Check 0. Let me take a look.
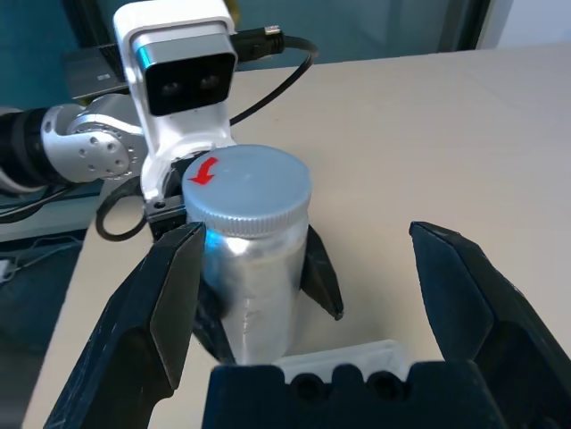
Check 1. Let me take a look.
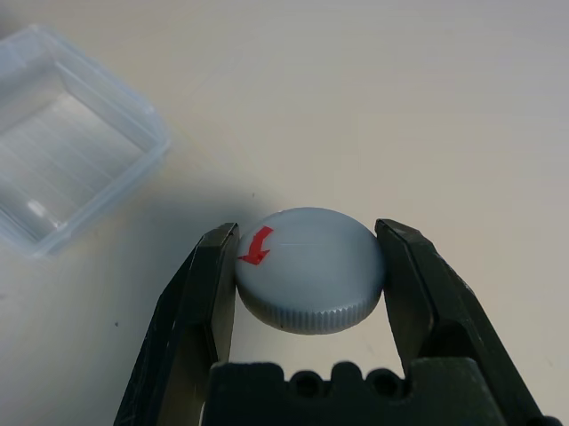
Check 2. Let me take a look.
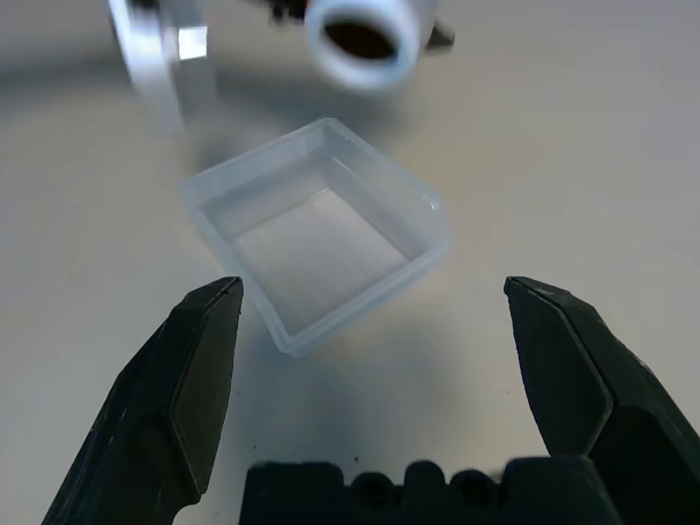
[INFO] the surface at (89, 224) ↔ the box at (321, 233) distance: 15.1 centimeters
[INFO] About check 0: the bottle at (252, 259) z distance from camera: 14.7 centimeters
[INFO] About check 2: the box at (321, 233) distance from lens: 27.5 centimeters
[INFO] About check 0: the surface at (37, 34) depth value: 110.9 centimeters
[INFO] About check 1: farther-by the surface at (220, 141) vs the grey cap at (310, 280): 15.9 centimeters
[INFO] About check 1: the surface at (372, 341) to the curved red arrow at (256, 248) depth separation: 10.3 centimeters
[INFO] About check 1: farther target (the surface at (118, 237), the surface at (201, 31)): the surface at (201, 31)
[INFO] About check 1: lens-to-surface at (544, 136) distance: 32.0 centimeters
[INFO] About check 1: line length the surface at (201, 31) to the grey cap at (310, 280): 28.5 centimeters
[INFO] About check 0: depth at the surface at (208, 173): 15.2 centimeters
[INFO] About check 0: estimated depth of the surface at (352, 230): 35.7 centimeters
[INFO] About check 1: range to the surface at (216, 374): 6.1 centimeters
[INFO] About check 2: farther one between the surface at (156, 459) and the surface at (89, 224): the surface at (89, 224)
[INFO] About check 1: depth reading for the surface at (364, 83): 31.2 centimeters
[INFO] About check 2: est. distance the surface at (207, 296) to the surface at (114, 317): 16.4 centimeters
